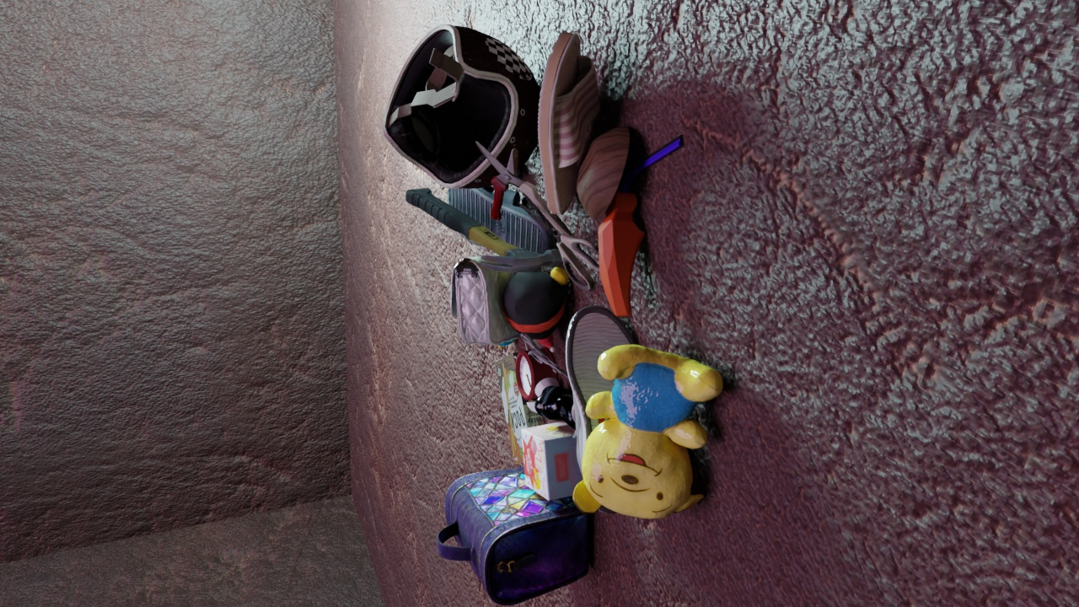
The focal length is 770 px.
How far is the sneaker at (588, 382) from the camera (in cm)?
101.2
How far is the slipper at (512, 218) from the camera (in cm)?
127.3
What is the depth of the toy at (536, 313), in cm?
117.4
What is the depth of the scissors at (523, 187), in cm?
110.3
